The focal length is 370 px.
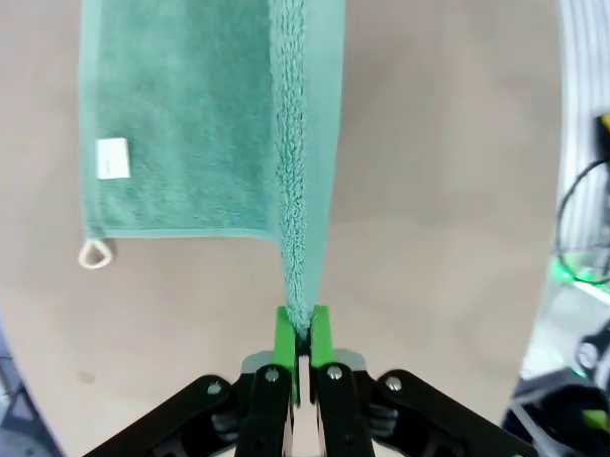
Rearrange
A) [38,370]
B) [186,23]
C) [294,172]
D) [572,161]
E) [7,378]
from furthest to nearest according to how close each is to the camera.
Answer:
[7,378]
[572,161]
[38,370]
[186,23]
[294,172]

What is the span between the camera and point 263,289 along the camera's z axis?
1.006ft

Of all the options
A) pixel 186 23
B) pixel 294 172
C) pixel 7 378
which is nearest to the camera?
pixel 294 172

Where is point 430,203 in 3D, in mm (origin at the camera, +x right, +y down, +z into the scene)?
(106, -21, 296)

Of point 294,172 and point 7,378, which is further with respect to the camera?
point 7,378

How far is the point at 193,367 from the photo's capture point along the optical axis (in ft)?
1.067

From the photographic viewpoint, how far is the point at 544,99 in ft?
0.907

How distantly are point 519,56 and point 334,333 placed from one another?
0.306 metres

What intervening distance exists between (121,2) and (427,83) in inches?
10.05

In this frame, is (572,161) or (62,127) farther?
(572,161)

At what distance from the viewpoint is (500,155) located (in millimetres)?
289

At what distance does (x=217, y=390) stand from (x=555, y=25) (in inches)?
15.59

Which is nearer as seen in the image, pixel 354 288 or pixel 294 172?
pixel 294 172

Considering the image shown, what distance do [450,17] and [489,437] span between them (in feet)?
0.978

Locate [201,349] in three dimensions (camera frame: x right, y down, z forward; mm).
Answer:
(-96, 112, 320)

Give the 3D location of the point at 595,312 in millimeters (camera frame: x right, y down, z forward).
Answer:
(434, 124, 414)

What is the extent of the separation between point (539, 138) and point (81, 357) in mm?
501

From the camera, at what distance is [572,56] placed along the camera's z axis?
0.397m

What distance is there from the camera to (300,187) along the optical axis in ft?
0.427

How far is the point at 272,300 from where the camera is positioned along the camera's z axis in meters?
0.310

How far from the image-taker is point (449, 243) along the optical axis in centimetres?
30.9

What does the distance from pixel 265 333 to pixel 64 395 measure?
0.860 feet

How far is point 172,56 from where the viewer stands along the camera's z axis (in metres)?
0.245
